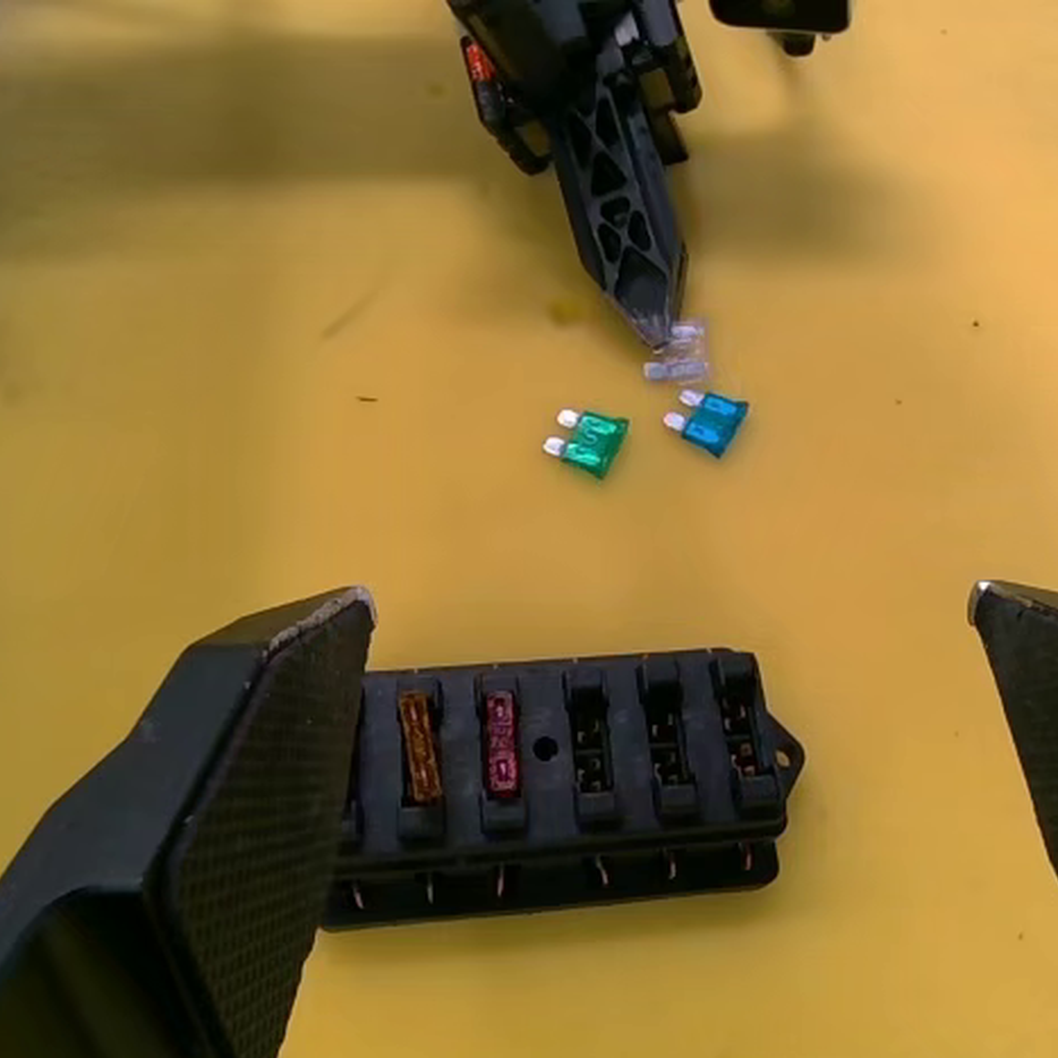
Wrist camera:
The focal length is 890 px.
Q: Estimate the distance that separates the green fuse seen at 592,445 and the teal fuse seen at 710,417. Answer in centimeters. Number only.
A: 3.3
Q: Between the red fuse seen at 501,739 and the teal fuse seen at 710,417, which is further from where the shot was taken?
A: teal fuse
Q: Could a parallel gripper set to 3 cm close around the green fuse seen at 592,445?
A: Yes
